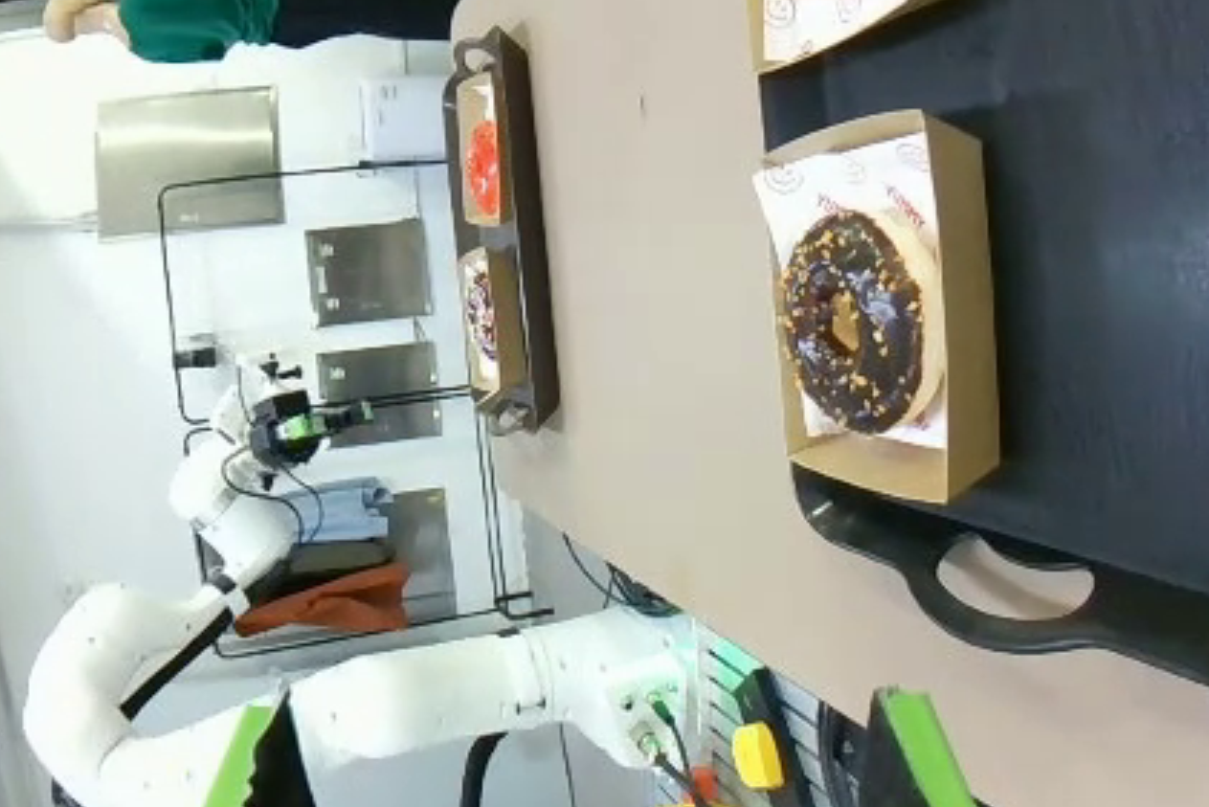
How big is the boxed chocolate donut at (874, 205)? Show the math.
Actual size ≈ 14.8 cm
Edges: (862, 119), (906, 496)
Apparent size = √((906 − 862)² + (496 − 119)²) = 380 px
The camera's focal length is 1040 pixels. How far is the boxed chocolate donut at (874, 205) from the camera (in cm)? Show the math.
Distance = focal length × actual size ÷ apparent size = 1040 × 14.8 ÷ 380 = 40.5 cm
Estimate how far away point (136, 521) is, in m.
4.133
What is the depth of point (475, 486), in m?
4.457
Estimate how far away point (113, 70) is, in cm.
398.2
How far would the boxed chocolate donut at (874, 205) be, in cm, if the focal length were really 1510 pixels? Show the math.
Distance = focal length × actual size ÷ apparent size = 1510 × 14.8 ÷ 380 = 58.8 cm
